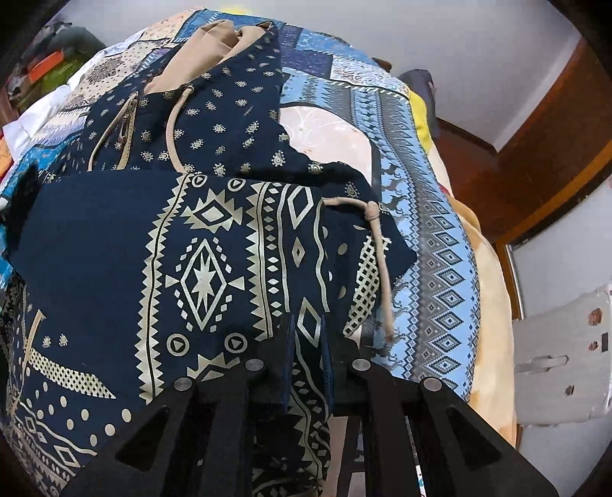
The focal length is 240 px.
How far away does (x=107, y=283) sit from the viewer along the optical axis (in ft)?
0.341

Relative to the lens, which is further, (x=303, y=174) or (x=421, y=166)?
(x=421, y=166)

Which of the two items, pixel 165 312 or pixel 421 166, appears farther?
pixel 421 166

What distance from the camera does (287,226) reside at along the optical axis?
5.06 inches

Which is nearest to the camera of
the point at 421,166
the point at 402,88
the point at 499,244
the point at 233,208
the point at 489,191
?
the point at 233,208

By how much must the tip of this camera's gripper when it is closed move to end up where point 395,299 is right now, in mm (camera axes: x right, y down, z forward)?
(51, -12, 4)

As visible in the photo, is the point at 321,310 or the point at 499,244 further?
the point at 499,244

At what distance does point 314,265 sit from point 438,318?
0.280 feet

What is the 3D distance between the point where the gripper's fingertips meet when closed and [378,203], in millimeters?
84

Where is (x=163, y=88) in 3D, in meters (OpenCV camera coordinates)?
(-0.145, -0.170, 0.155)

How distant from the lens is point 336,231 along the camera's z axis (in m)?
0.133

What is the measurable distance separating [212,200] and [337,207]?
0.077m

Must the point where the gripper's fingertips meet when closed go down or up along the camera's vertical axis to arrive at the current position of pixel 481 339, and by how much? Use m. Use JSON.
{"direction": "down", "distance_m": 0.022}

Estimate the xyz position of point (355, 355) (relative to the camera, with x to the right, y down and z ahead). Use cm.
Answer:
(1.9, 4.0, 8.8)

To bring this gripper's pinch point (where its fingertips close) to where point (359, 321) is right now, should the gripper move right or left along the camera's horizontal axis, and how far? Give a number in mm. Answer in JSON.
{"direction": "right", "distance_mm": 28}

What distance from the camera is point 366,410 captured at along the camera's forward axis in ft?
0.205

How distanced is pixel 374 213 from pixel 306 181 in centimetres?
5.0

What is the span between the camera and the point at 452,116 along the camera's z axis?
4.123 ft

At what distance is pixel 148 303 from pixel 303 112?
0.196 m

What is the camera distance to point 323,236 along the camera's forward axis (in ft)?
0.423

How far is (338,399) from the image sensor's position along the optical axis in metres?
0.066

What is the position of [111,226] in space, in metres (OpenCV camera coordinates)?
(-0.131, -0.020, 0.114)

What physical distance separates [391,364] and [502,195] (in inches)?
70.37

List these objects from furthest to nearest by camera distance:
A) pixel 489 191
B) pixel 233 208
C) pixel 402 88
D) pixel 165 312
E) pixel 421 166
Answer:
pixel 489 191
pixel 402 88
pixel 421 166
pixel 233 208
pixel 165 312

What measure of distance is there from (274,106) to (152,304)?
0.177m

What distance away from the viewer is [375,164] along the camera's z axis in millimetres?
166

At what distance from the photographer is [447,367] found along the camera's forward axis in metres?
0.117
